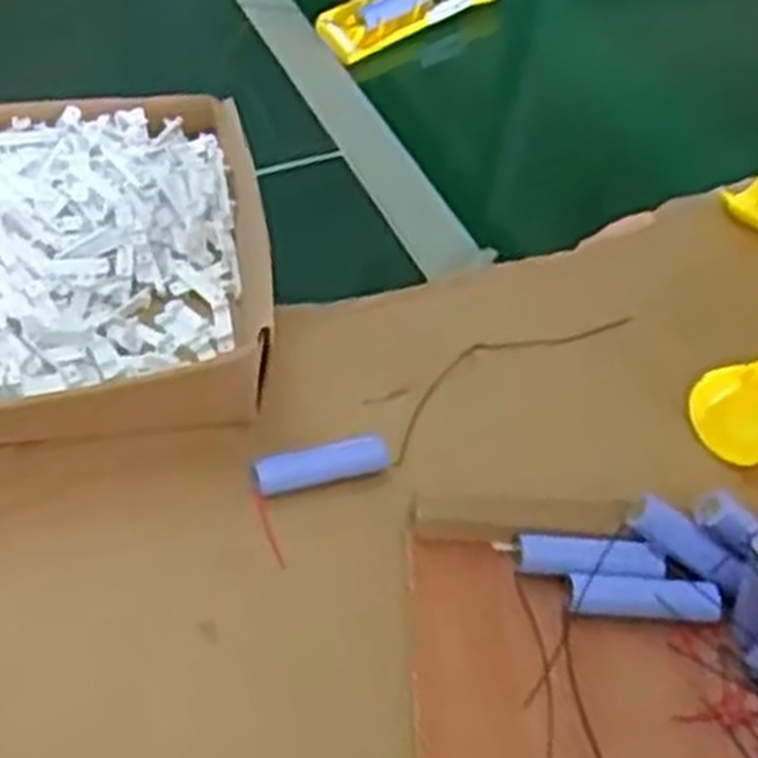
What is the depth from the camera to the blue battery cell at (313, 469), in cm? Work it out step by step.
Edges: (253, 479), (388, 450)
True span across the view ≈ 6.8 cm
Span in the image = √((388 − 253)² + (479 − 450)²) = 138 px
Focal length ≈ 1110 px
Depth = focal length × true span / span in the image = 1110 × 6.8 / 138 = 54.7 cm
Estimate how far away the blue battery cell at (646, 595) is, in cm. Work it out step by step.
Edges: (570, 594), (722, 605)
True span across the view ≈ 6.8 cm
Span in the image = √((722 − 570)² + (605 − 594)²) = 152 px
Depth = focal length × true span / span in the image = 1110 × 6.8 / 152 = 49.7 cm
